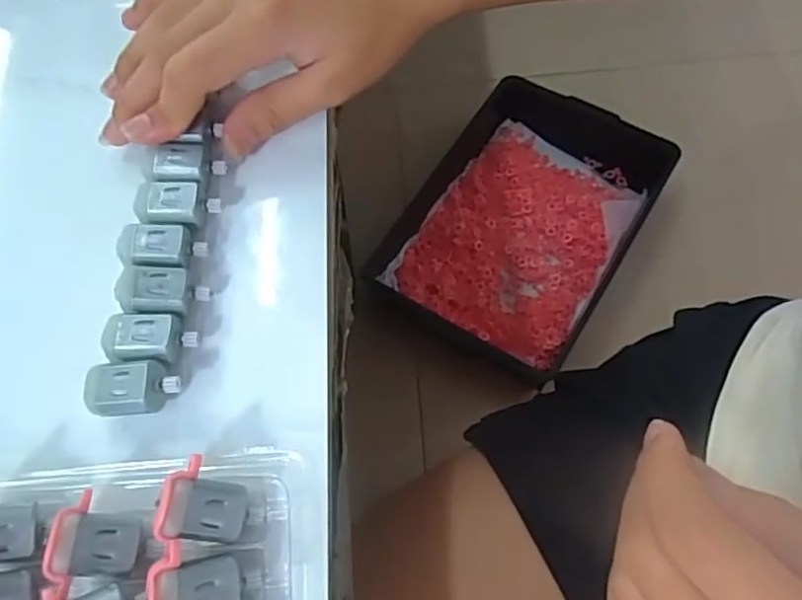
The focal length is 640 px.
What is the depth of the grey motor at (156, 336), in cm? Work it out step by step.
Edges: (101, 340), (199, 340)
Real span: about 3.8 cm
Apparent span = 199 - 101 = 98 px
Distance from the camera = focal length * real span / apparent span = 640 * 3.8 / 98 = 24.8 cm
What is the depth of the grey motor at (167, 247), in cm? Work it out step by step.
Edges: (117, 243), (208, 247)
Real span: about 3.7 cm
Apparent span = sqrt((208 - 117)^2 + (247 - 243)^2) = 91 px
Distance from the camera = focal length * real span / apparent span = 640 * 3.7 / 91 = 26.0 cm
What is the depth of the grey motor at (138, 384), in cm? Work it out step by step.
Edges: (83, 392), (180, 383)
Real span: about 3.6 cm
Apparent span = sqrt((180 - 83)^2 + (392 - 383)^2) = 97 px
Distance from the camera = focal length * real span / apparent span = 640 * 3.6 / 97 = 23.8 cm
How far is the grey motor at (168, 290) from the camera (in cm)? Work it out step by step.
Edges: (114, 288), (210, 292)
Real span: about 3.8 cm
Apparent span = sqrt((210 - 114)^2 + (292 - 288)^2) = 96 px
Distance from the camera = focal length * real span / apparent span = 640 * 3.8 / 96 = 25.3 cm
